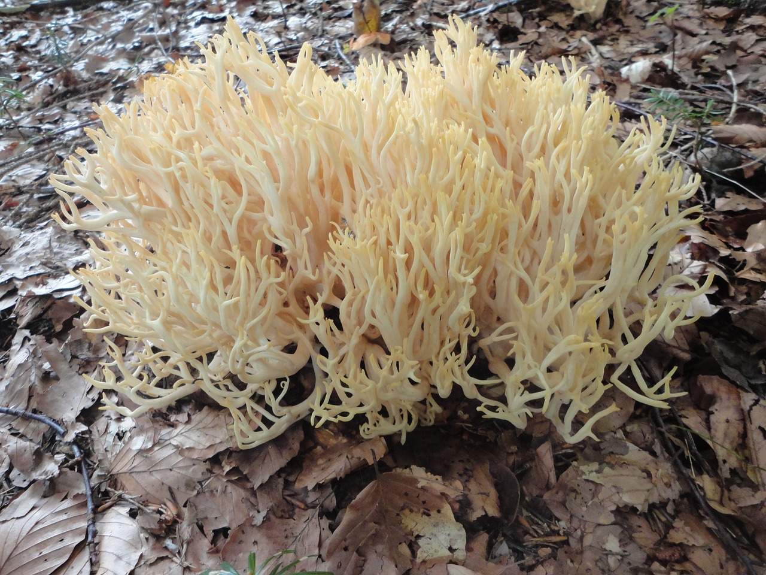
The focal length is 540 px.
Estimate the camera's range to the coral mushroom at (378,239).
23.5 cm.
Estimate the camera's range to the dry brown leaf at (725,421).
27.1 cm.
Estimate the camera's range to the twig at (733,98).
44.3 cm.
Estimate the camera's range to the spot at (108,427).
31.1 cm.
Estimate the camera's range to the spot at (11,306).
37.0 cm.
